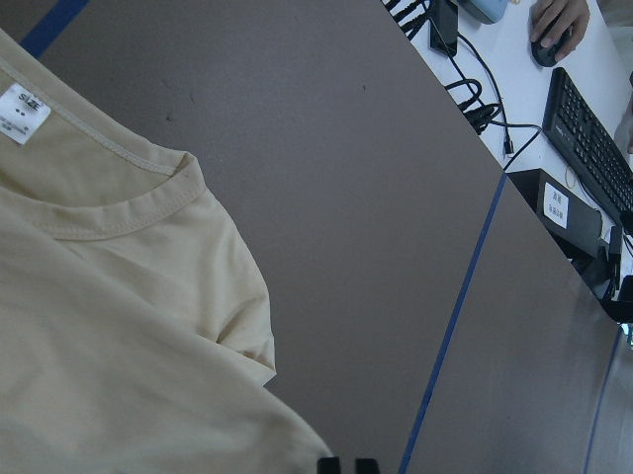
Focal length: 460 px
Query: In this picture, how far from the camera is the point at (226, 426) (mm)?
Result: The camera is 232 millimetres from the point at (226, 426).
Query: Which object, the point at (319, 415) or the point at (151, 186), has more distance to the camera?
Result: The point at (319, 415).
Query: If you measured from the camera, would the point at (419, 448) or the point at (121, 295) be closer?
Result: The closer one is the point at (121, 295).
